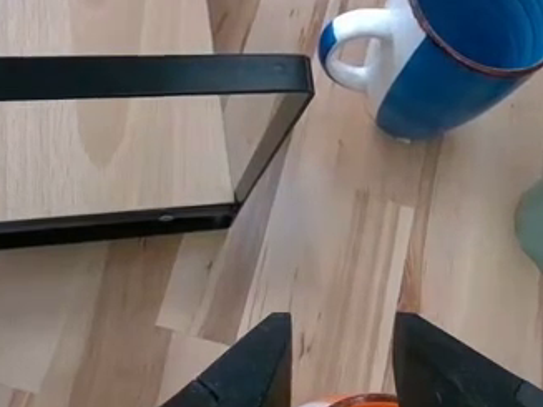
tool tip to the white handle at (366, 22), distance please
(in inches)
8.3 in

